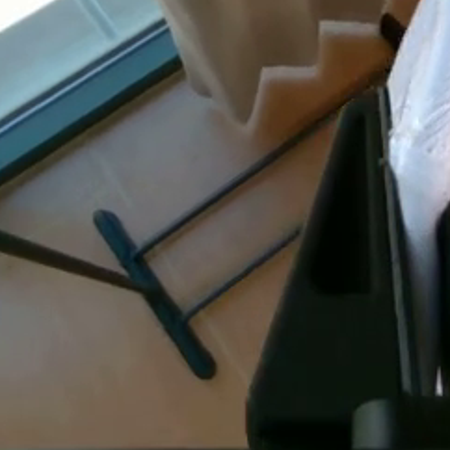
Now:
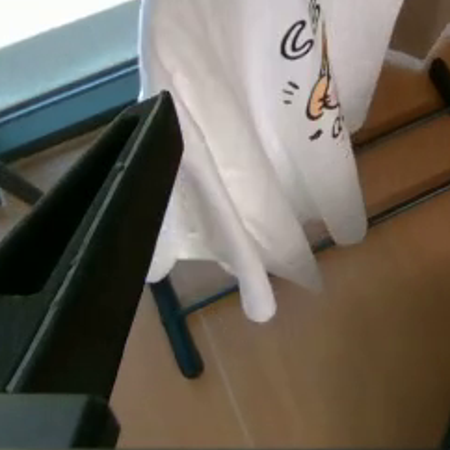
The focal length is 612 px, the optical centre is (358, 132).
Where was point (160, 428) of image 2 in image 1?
[187, 435]
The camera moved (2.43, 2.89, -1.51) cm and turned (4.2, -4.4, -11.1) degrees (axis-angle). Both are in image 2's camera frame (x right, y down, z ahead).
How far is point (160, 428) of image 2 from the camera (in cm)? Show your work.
In image 1: (187, 435)
Lens distortion: too large to triangulate
Depth by eye ≈ 109.1 cm
